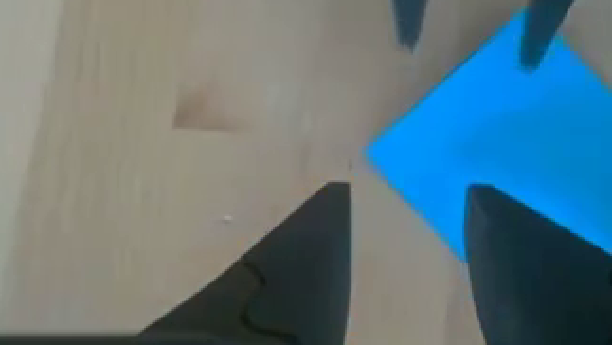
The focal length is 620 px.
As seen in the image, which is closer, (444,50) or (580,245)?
(580,245)

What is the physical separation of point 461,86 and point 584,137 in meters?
0.044

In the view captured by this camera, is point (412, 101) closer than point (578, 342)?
No

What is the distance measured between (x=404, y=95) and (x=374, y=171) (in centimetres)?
2.8

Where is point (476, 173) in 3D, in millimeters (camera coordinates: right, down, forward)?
(56, 0, 197)

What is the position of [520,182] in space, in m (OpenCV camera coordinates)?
(0.069, 0.003, 0.195)

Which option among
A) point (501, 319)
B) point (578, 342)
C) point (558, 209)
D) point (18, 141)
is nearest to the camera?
point (578, 342)

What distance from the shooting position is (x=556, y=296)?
6.9cm

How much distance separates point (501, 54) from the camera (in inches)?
7.89

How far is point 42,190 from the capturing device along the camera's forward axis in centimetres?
21.2

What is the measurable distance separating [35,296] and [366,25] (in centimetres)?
13.9

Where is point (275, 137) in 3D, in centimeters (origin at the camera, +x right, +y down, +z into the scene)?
(-0.9, -1.2, 20.6)

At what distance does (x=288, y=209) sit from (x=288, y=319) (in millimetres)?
139

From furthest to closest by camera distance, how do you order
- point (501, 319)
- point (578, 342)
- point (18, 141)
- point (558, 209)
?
point (18, 141)
point (558, 209)
point (501, 319)
point (578, 342)

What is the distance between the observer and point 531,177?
19.5 cm

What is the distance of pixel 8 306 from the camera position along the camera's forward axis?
0.678 ft

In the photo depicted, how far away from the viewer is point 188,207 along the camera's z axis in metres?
0.206

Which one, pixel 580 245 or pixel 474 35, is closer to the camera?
pixel 580 245

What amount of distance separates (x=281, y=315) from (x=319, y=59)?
6.11 inches

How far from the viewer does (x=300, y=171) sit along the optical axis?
0.668ft

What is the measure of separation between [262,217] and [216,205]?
0.015 metres

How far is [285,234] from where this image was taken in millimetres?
85

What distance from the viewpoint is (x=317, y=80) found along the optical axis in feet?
0.682
